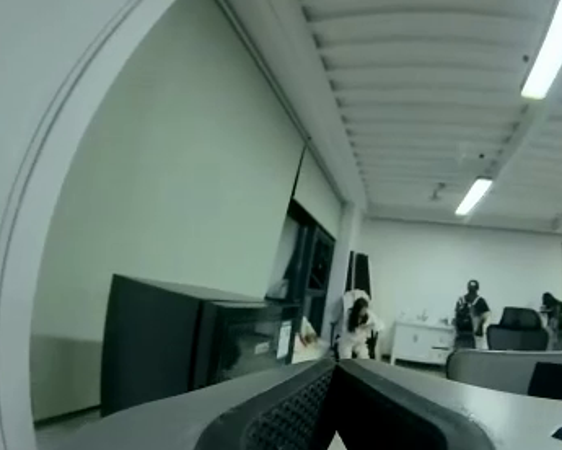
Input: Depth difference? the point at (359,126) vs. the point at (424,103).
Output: 63 centimetres
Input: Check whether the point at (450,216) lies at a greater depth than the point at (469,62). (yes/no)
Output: yes
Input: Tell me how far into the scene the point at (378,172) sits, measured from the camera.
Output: 347 centimetres
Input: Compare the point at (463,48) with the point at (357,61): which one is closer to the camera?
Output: the point at (463,48)
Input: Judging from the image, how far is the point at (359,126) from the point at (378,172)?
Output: 108 centimetres
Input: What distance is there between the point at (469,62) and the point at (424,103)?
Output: 61 centimetres
